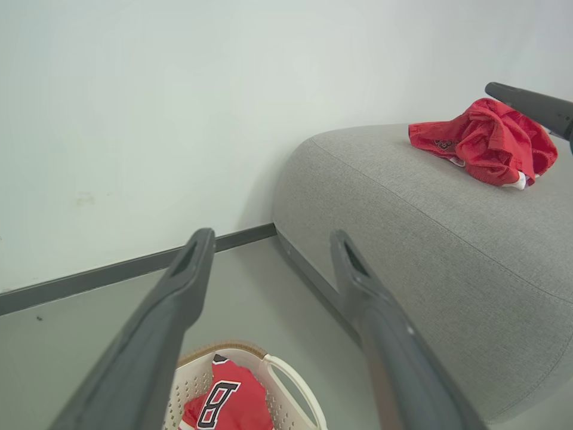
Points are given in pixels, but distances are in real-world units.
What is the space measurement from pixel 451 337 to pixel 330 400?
0.782 ft

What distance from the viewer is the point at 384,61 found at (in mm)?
656

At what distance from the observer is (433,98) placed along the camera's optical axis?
843 mm

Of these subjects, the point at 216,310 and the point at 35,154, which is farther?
the point at 216,310

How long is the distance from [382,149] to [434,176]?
107 millimetres

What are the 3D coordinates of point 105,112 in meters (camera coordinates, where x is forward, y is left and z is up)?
(0.411, 0.266, 0.152)

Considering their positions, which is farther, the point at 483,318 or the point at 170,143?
the point at 170,143

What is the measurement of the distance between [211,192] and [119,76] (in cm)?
27.2

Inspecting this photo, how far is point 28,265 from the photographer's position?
46.5 cm

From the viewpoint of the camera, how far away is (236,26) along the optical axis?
44.7 centimetres

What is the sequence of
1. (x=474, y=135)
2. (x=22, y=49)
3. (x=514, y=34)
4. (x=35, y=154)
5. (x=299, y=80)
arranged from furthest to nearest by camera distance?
1. (x=514, y=34)
2. (x=299, y=80)
3. (x=474, y=135)
4. (x=35, y=154)
5. (x=22, y=49)

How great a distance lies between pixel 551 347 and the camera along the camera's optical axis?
32.5 centimetres

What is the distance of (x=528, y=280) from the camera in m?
0.342

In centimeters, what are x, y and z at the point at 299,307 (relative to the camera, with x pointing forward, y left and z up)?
(62.9, -3.0, -20.4)

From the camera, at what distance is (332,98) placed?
641 mm

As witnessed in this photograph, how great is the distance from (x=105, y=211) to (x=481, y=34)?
1.006m

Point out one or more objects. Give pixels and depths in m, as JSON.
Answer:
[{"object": "wall", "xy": [65, 119], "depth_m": 0.386}]

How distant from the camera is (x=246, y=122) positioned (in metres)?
0.559
